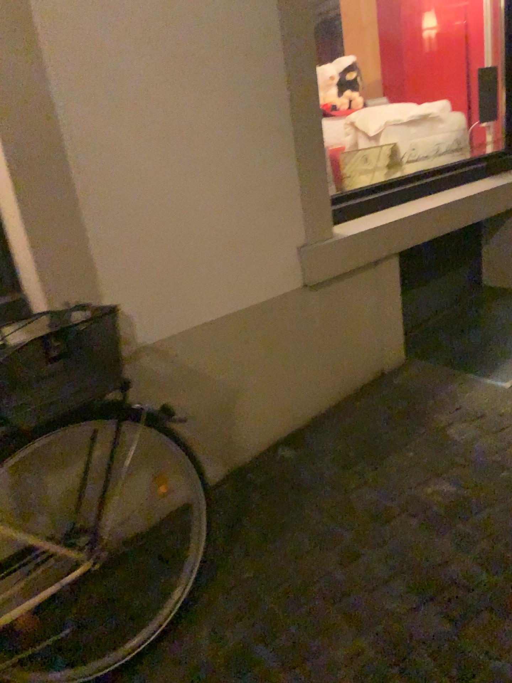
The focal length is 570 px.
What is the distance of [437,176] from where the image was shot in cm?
305

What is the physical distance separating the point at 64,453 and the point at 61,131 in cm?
91

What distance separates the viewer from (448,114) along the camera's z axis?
3.43 m

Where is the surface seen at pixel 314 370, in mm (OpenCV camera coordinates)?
(249, 153, 2357)

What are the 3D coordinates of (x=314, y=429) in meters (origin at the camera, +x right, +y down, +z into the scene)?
(0.25, 0.39, 2.33)

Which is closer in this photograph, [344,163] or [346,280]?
[346,280]

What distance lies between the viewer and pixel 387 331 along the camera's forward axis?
2.62 m

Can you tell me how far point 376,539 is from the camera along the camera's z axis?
174 centimetres

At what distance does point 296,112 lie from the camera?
2047 millimetres

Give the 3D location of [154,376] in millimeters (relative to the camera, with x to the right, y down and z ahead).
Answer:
(-328, 138, 1859)

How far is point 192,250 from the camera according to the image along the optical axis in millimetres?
1868

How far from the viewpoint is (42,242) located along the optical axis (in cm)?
155

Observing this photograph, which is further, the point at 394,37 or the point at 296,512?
the point at 394,37

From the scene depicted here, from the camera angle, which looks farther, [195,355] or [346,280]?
[346,280]

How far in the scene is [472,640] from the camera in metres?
1.39

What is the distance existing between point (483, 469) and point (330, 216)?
4.12 feet

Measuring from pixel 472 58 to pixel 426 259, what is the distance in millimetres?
1354

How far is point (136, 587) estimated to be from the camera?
1.70 metres

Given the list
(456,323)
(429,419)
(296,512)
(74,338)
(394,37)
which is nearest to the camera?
(74,338)

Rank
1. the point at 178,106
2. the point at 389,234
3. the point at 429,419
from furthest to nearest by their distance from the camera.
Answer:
the point at 389,234
the point at 429,419
the point at 178,106

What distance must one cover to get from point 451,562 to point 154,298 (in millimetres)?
1181

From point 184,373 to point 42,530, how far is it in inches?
25.4

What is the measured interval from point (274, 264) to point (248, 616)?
1.18 m
